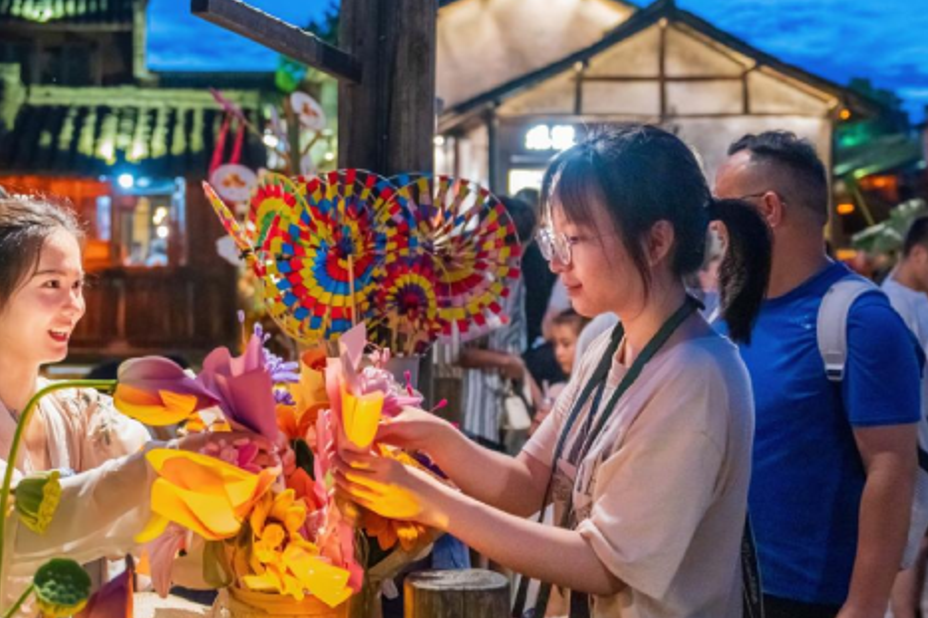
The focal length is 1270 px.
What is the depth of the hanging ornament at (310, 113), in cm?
781.2
